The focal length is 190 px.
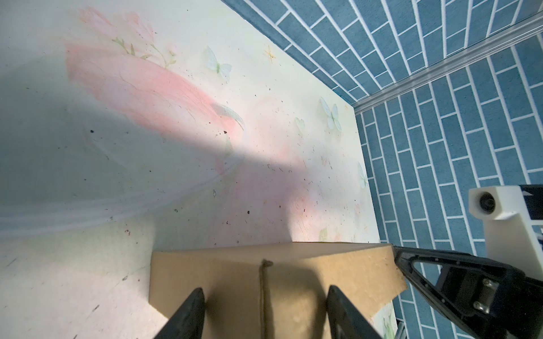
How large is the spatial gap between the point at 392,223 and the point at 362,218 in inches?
8.21

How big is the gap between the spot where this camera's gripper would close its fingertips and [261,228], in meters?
0.177

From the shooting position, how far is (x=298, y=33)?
415 millimetres

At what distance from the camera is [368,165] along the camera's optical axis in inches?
29.02

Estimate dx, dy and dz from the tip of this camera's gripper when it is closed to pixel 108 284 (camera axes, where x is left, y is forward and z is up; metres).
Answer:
(0.120, 0.053, -0.021)

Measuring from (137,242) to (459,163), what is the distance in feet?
2.614

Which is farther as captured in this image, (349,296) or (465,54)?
(465,54)

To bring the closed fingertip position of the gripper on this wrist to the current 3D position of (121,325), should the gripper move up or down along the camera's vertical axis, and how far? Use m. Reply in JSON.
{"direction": "down", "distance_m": 0.051}

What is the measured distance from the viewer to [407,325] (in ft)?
2.106

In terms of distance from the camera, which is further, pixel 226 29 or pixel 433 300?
pixel 226 29

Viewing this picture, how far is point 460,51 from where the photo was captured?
537 mm

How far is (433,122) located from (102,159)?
82.0 centimetres

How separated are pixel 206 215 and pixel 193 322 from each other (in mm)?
144

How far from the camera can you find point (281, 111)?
36.3cm

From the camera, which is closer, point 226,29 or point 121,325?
point 121,325

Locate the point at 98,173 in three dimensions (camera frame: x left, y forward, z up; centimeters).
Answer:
(13.6, 15.6, 0.9)

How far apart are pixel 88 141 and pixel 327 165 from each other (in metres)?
0.422

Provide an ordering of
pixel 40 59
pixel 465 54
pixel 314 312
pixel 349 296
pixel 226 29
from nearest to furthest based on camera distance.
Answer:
1. pixel 314 312
2. pixel 349 296
3. pixel 40 59
4. pixel 226 29
5. pixel 465 54

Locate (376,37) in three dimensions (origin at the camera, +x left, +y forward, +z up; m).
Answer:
(-0.264, 0.449, 0.327)

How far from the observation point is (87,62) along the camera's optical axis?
16.5 cm

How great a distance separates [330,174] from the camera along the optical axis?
18.28 inches

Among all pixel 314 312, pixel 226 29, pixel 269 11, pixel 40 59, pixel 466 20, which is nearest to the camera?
pixel 314 312

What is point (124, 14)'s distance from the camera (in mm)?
193

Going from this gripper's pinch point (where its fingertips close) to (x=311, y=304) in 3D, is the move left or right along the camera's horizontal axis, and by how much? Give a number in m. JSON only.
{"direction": "right", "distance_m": 0.022}

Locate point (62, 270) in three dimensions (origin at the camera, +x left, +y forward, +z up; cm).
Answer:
(14.1, 13.2, -5.5)

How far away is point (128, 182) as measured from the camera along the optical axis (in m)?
0.169

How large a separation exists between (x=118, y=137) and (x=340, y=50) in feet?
1.707
